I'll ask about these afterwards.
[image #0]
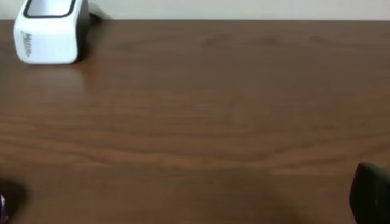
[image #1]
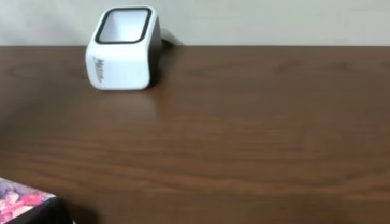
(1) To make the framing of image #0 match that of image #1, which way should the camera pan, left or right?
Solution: Left.
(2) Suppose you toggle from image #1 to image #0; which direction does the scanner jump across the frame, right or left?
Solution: Left.
